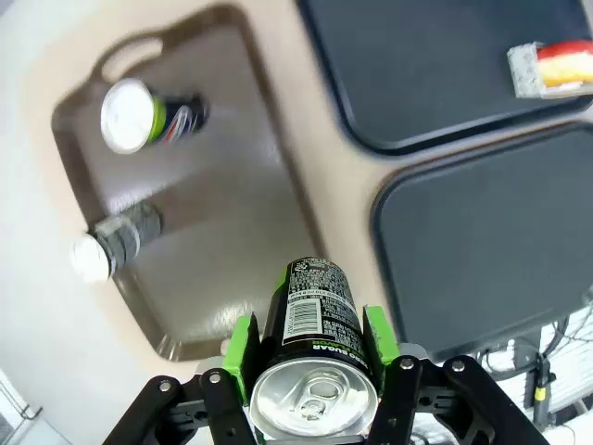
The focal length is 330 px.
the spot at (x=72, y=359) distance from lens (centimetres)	53.3
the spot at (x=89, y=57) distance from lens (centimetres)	30.7
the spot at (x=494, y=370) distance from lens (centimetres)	60.3
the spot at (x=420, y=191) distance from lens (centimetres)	34.1
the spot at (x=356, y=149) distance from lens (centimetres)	33.2
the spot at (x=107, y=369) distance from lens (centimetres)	52.3
